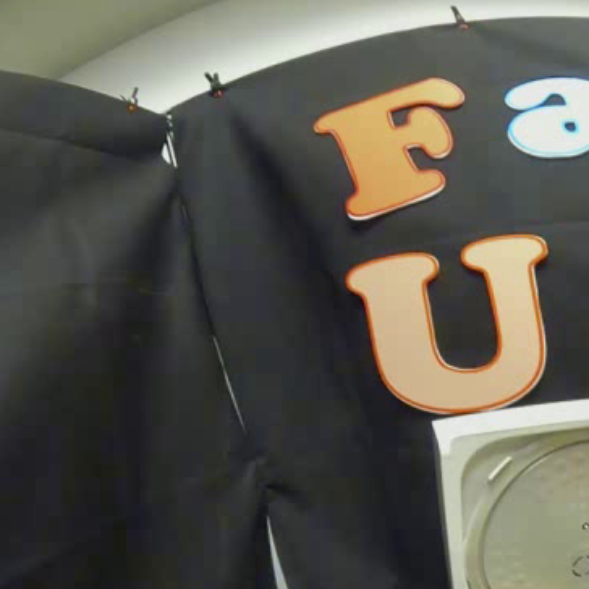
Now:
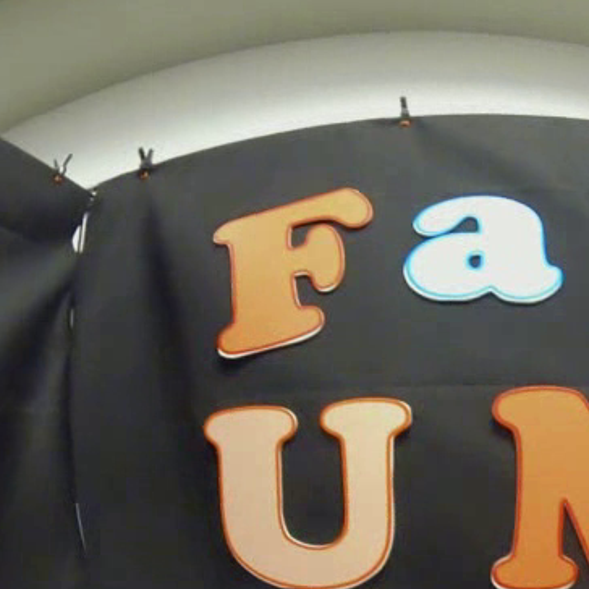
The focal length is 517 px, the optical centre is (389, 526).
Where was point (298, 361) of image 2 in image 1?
[425, 217]
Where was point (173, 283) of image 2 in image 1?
[282, 172]
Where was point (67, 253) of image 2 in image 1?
[162, 164]
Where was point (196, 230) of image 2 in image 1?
[290, 128]
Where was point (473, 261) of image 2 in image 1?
[568, 126]
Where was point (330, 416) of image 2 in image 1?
[471, 254]
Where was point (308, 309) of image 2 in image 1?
[427, 173]
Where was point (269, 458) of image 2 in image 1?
[416, 297]
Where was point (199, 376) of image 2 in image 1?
[330, 240]
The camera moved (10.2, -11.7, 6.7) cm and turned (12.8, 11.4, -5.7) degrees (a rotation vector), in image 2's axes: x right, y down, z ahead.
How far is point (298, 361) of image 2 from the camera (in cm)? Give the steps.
Match in image 1: (425, 217)
Lens distortion: too large to triangulate
Depth by eye ~ 76.8 cm
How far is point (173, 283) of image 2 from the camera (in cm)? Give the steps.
Match in image 1: (282, 172)
Lens distortion: too large to triangulate
Depth by eye ~ 81.5 cm
